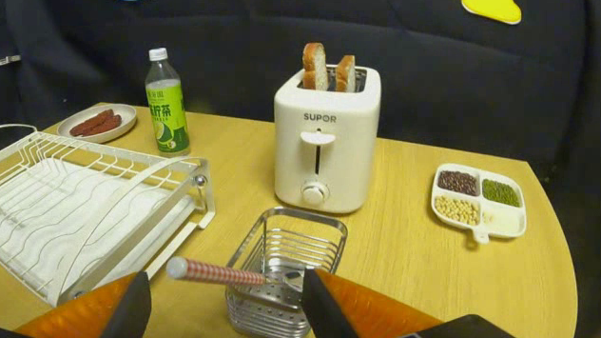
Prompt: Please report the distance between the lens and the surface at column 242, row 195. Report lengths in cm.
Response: About 44.0 cm

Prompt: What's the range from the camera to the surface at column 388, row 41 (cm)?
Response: About 58.5 cm

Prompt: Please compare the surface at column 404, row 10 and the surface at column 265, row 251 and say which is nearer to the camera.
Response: The surface at column 265, row 251

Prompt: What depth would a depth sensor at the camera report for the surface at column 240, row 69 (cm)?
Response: About 68.1 cm

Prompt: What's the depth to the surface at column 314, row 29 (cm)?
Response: About 59.7 cm

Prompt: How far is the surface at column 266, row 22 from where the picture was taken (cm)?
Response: About 60.3 cm

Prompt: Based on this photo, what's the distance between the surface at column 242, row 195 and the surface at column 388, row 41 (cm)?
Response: About 46.3 cm

